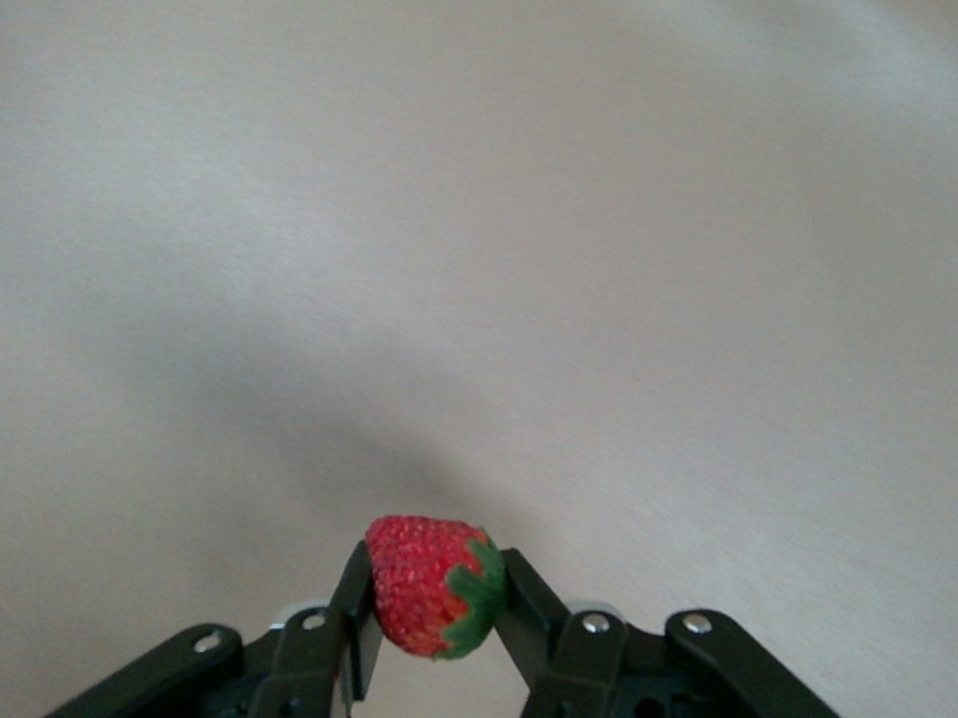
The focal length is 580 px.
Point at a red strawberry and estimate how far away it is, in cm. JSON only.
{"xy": [437, 569], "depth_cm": 12.9}
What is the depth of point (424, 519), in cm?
14.5
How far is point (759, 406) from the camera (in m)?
0.230
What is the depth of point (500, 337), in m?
0.242
